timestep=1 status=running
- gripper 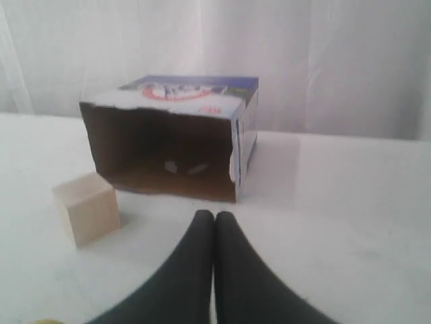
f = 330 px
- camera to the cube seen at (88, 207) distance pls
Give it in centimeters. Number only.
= 41.3
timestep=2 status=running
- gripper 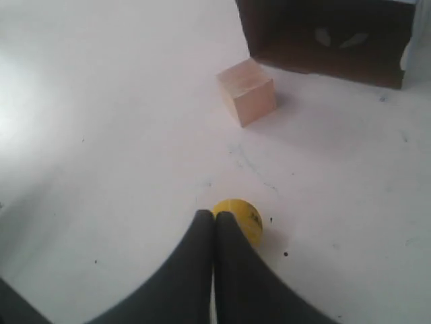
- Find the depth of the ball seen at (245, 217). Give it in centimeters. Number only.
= 33.6
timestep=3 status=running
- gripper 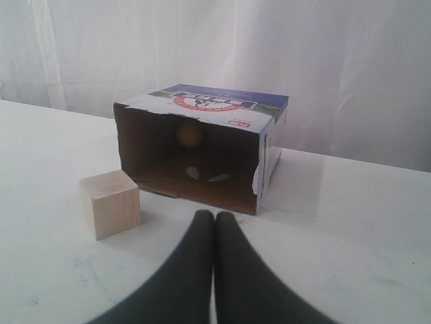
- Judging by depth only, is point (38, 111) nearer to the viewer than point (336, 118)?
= No.
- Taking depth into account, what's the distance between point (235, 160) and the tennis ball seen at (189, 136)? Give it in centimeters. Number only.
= 10.4
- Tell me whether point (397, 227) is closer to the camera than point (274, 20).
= Yes.
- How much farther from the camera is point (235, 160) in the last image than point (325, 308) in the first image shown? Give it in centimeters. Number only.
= 32.5
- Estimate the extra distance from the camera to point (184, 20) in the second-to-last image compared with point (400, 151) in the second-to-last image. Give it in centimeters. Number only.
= 29.5
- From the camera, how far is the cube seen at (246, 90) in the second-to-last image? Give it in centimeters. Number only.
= 43.1
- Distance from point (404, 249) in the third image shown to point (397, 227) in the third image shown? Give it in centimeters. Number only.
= 5.1
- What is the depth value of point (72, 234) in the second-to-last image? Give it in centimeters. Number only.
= 44.0
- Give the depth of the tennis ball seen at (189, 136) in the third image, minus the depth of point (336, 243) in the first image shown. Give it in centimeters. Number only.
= 26.2
